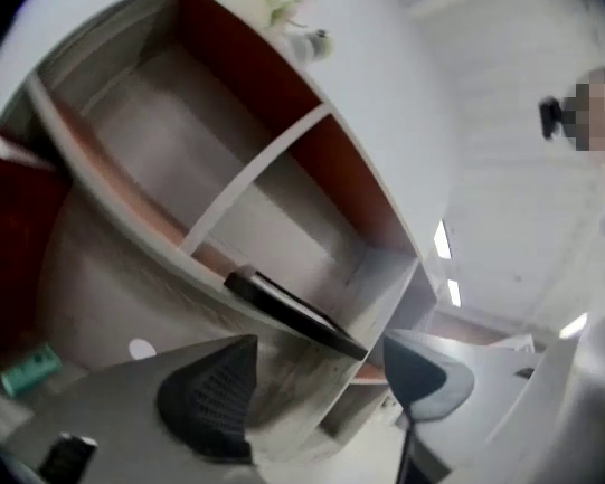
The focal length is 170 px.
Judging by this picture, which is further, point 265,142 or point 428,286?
point 428,286

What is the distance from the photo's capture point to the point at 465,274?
2.415 m

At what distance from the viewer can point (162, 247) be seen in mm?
105

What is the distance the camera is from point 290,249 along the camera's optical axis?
11.96 inches

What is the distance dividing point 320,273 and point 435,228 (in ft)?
2.062

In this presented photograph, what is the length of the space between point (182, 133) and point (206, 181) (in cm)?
7.9

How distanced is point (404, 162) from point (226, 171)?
0.511 metres

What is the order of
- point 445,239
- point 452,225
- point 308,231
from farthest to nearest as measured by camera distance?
point 452,225, point 445,239, point 308,231

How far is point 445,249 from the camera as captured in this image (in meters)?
1.791

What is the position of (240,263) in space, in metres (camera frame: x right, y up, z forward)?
(-0.099, -0.033, 0.261)

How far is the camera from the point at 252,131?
0.769 feet

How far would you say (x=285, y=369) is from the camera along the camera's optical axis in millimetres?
309

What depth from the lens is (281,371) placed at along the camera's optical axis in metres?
0.304

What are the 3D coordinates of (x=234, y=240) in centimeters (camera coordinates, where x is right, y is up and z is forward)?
(-10.6, 0.3, 25.4)

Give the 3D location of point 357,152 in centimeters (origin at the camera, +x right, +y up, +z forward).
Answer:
(6.8, 11.4, 19.5)

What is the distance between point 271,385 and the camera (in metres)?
0.293

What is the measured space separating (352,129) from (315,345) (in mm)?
497

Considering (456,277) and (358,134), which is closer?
(358,134)

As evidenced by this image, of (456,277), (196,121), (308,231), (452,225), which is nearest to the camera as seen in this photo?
(196,121)

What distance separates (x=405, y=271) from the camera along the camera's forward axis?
298mm

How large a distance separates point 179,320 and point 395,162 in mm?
627

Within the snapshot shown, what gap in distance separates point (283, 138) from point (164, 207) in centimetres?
17.8

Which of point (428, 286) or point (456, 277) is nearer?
point (428, 286)
